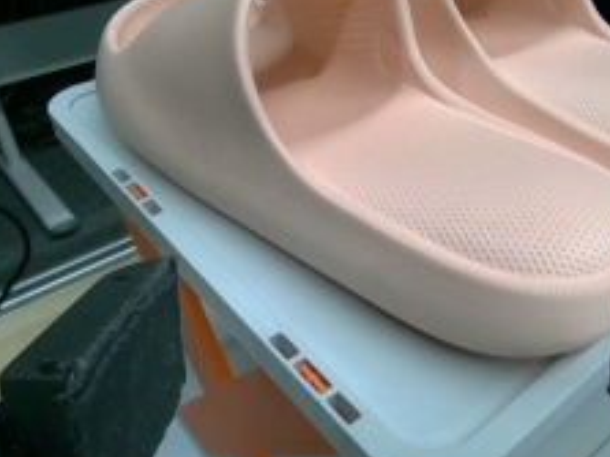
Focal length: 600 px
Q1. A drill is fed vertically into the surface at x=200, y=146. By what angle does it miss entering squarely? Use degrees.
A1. 74

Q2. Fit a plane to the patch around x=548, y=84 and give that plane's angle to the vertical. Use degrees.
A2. 84

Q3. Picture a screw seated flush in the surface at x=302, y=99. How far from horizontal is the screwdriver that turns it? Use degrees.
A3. 78

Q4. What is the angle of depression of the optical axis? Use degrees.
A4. 42

